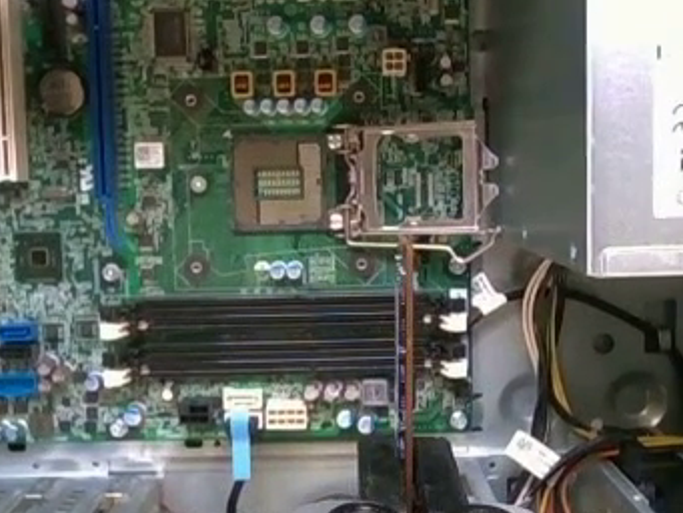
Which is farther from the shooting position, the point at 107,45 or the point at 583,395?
the point at 583,395

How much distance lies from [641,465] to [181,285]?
20.8 cm

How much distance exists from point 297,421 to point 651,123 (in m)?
0.210

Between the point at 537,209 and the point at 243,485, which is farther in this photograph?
the point at 243,485

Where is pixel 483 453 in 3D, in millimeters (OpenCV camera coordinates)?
(67, 93, 375)

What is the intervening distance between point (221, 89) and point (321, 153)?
53 millimetres

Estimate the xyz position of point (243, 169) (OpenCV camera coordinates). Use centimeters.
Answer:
(-4.4, -3.9, 35.3)

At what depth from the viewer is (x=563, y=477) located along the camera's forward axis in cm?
33.8

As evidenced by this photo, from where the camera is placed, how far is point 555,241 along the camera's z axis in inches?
9.75

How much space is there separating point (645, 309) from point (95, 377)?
0.842 feet

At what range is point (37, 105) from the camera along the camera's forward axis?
13.80 inches

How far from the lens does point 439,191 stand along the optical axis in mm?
354

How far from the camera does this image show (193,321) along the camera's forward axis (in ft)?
1.172

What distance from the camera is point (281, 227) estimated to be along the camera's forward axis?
35.3 centimetres

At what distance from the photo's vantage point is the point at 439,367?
35.2 cm

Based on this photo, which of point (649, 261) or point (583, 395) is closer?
point (649, 261)

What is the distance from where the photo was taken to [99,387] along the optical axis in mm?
363

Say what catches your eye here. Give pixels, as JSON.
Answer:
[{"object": "ram", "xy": [405, 337]}]
